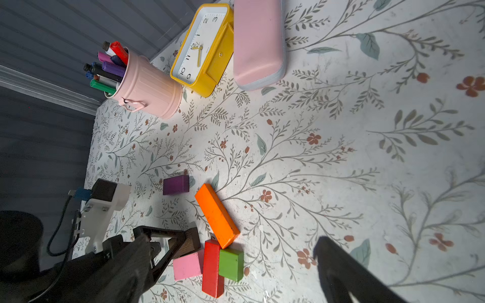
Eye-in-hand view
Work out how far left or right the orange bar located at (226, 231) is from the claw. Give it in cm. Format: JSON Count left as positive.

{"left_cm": 1.3}

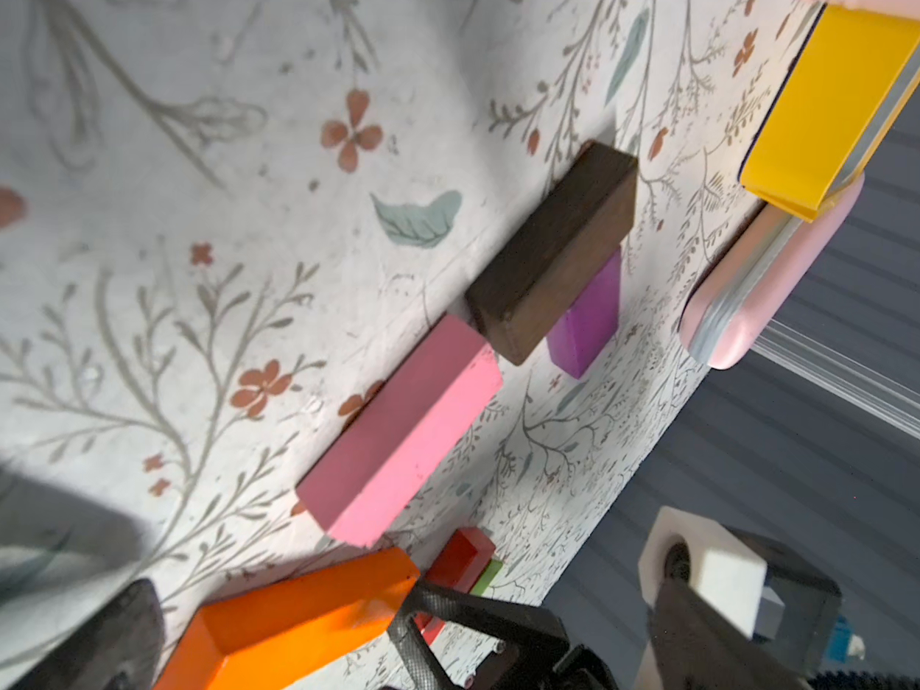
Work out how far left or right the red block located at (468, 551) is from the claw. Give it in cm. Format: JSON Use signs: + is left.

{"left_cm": -2.7}

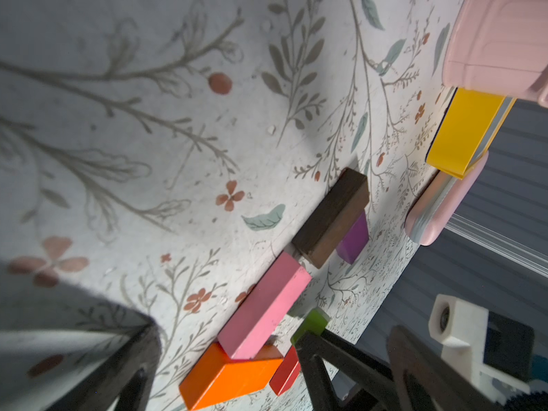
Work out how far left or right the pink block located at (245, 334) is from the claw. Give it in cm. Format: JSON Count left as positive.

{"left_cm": 1.7}

